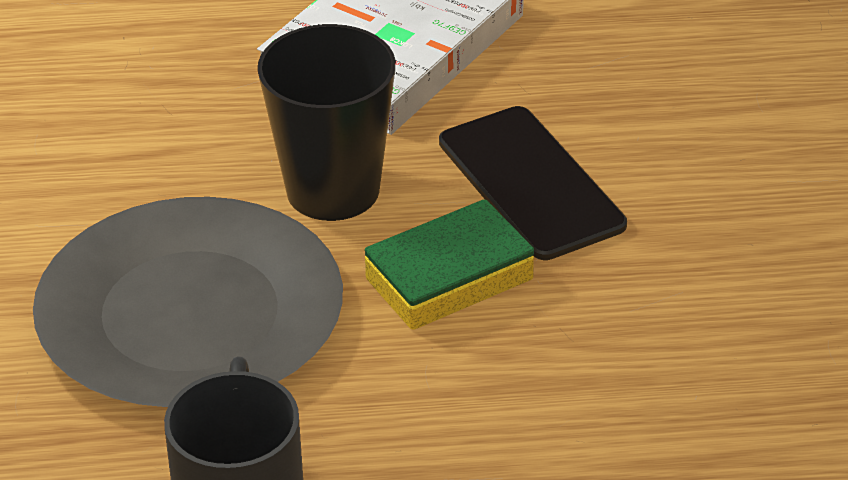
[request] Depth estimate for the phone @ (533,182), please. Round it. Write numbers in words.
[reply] One hundred sixty-five centimetres.
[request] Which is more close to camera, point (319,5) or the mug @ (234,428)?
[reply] The mug @ (234,428).
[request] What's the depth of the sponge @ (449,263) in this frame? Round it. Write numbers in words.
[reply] One hundred fifty-six centimetres.
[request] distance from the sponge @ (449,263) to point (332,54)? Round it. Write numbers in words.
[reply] Eighteen centimetres.
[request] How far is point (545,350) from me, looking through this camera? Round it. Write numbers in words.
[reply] One hundred fifty-four centimetres.
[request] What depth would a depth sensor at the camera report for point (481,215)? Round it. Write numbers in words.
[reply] One hundred fifty-nine centimetres.
